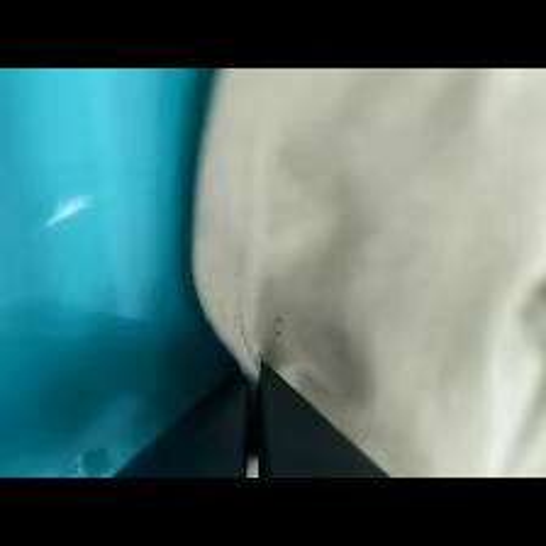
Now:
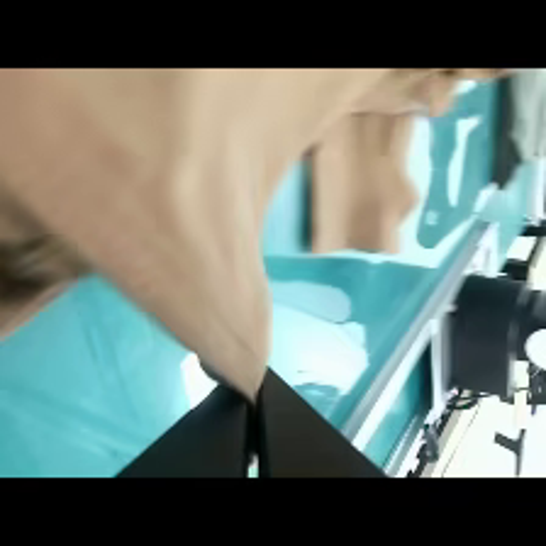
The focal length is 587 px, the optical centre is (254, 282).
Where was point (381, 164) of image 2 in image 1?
out of view
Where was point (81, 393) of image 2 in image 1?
out of view
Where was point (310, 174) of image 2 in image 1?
out of view
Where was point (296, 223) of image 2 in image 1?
out of view
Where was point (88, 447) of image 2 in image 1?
out of view
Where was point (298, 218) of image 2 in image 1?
out of view
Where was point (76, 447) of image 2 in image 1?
out of view
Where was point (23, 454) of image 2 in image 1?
out of view
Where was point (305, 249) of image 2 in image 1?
out of view
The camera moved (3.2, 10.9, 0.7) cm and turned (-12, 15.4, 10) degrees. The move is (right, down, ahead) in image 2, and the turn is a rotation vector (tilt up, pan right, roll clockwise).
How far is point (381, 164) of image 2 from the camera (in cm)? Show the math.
In image 1: out of view, so can't triangulate
Depth ≈ 41.6 cm
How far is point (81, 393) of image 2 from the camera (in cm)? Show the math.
In image 1: out of view, so can't triangulate
Depth ≈ 26.0 cm
